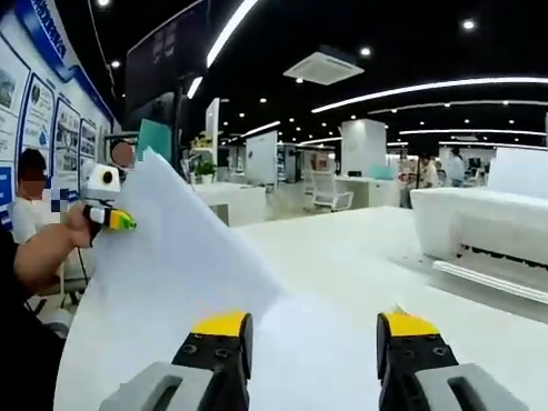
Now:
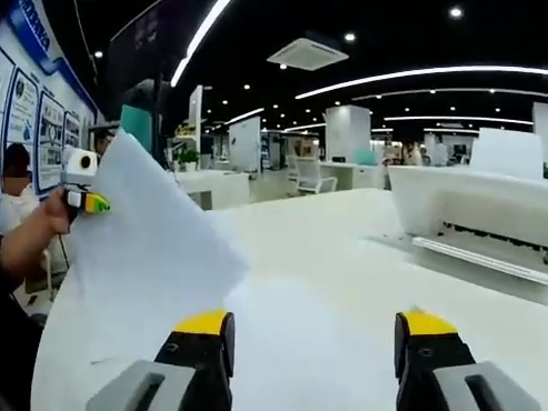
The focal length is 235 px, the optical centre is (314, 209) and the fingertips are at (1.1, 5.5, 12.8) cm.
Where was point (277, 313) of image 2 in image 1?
[300, 332]
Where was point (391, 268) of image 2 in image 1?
[409, 290]
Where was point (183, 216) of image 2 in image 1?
[207, 233]
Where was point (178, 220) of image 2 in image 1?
[201, 237]
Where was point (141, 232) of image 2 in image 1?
[165, 249]
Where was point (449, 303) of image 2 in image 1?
[464, 326]
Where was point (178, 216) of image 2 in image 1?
[201, 233]
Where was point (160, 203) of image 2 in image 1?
[184, 220]
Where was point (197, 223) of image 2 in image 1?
[220, 241]
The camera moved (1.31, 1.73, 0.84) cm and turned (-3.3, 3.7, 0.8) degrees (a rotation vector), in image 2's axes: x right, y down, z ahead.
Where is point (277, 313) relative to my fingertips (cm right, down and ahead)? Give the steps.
Same point in image 1: (300, 332)
Lens distortion: too large to triangulate
Depth by eye: about 23.1 cm
Right of the camera: about -4.0 cm
Down from the camera: about 11.2 cm
Offset = (right, down, depth) - fingertips = (-4.0, 11.2, 23.1) - (1.1, 5.5, 12.8) = (-5.1, 5.7, 10.3) cm
Between the fingers? no
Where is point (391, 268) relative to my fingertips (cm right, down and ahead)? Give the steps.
Same point in image 1: (409, 290)
Lens distortion: too large to triangulate
Depth by eye: about 33.1 cm
Right of the camera: about 11.6 cm
Down from the camera: about 8.9 cm
Offset = (right, down, depth) - fingertips = (11.6, 8.9, 33.1) - (1.1, 5.5, 12.8) = (10.5, 3.4, 20.3) cm
Between the fingers? no
